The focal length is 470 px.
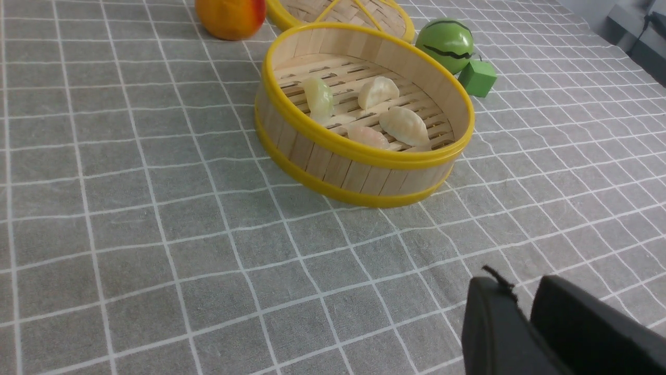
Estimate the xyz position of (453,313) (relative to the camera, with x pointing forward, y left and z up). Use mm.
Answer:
(391, -98, -100)

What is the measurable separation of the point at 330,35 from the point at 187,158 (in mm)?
227

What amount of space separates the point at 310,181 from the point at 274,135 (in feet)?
0.180

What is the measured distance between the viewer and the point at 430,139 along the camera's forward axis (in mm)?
498

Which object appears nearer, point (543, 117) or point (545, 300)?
point (545, 300)

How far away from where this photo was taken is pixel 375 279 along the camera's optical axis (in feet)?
1.277

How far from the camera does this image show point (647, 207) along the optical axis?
0.595 m

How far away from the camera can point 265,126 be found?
45.0cm

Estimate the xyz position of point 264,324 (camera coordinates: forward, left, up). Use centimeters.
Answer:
(33.3, 5.1, -9.3)

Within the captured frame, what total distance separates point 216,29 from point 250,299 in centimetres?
34.5

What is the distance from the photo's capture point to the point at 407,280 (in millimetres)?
399

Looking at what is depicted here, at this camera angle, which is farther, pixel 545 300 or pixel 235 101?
pixel 235 101

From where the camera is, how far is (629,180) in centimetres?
62.8

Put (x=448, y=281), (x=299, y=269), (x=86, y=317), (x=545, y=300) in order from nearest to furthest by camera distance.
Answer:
1. (x=545, y=300)
2. (x=86, y=317)
3. (x=299, y=269)
4. (x=448, y=281)

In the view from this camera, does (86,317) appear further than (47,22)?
No

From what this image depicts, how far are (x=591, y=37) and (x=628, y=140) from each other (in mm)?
401

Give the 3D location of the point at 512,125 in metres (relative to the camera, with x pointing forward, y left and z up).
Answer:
(0.637, -0.238, 0.092)

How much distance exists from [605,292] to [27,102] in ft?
1.837

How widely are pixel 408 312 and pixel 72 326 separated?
237 mm

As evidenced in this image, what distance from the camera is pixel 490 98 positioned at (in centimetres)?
67.4

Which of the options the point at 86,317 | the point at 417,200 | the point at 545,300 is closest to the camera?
the point at 545,300

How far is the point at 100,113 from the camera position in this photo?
42.1 centimetres

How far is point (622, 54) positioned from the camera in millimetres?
981
